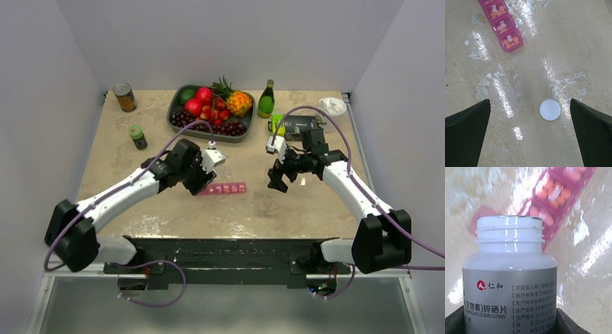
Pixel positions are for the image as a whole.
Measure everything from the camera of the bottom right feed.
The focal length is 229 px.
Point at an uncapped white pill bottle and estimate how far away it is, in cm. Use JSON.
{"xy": [509, 307], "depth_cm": 10.2}
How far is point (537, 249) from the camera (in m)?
0.11
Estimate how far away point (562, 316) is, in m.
0.12
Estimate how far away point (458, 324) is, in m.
0.12
